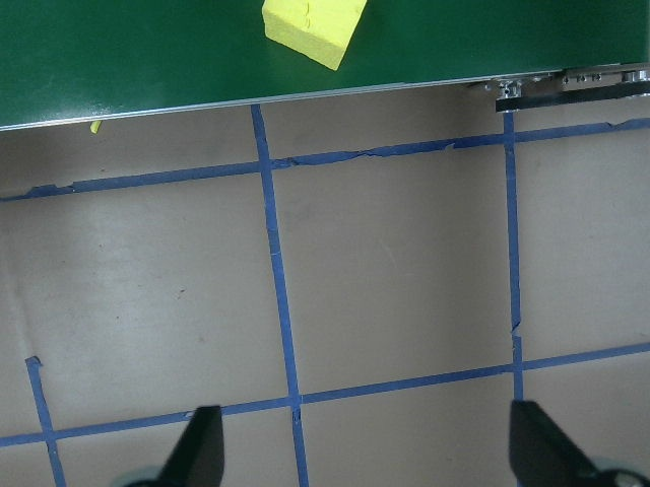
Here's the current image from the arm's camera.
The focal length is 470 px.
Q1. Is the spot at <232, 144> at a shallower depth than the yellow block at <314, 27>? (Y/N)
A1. N.

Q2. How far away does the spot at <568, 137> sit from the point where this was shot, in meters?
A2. About 0.469 m.

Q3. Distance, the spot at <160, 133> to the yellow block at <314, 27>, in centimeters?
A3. About 18.4 cm.

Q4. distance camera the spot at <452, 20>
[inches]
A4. About 14.6 in.

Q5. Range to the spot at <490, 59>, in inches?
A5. About 14.9 in.

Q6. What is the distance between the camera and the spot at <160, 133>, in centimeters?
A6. About 43.2 cm.

